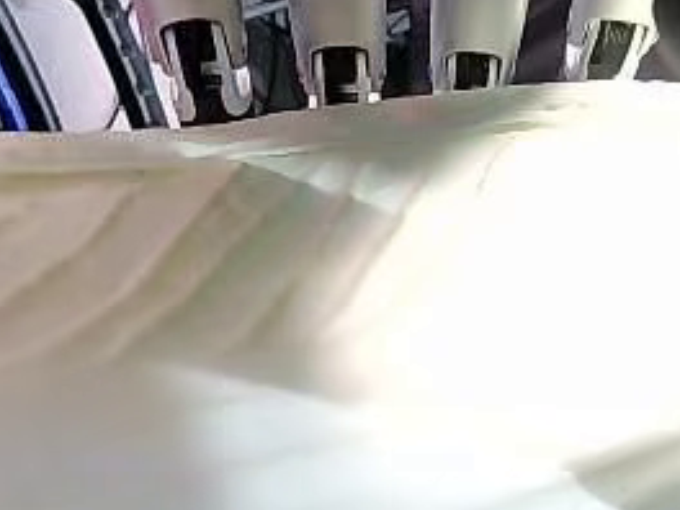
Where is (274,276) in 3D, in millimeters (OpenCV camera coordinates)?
(-9, 3, 117)

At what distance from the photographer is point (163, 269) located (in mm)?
119

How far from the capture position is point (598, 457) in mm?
110

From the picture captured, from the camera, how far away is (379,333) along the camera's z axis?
4.59 inches

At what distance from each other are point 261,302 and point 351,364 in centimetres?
1.6

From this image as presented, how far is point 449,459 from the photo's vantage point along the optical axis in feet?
0.363

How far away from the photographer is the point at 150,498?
0.109 m

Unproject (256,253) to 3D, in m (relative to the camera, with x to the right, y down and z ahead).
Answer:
(-0.012, 0.000, 0.117)

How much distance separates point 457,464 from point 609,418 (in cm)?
2.3

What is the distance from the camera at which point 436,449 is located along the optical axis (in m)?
0.112

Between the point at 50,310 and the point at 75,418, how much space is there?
0.053ft

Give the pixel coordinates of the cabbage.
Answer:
(212, 500)

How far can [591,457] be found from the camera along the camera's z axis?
110 millimetres

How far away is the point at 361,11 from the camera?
145 mm

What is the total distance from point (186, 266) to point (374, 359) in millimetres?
30
